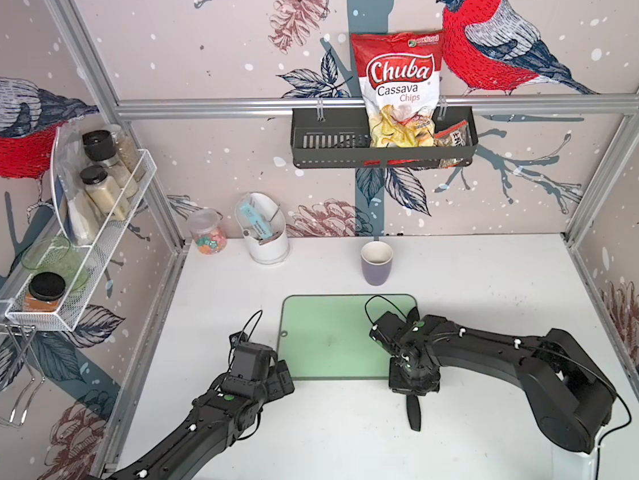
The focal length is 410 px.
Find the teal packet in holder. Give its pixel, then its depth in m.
(261, 226), 1.061 m
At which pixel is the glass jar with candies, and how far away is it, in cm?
(208, 228), 114.8 cm
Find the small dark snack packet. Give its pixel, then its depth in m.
(460, 135), 0.876 m
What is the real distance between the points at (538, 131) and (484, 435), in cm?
74.4
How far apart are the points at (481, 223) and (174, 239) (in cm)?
92.2
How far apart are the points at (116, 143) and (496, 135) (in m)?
0.881
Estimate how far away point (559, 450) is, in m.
0.554
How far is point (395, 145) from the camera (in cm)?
86.7
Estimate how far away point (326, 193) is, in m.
1.176
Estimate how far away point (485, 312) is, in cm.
106.4
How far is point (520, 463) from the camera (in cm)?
83.7
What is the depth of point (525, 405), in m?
0.527
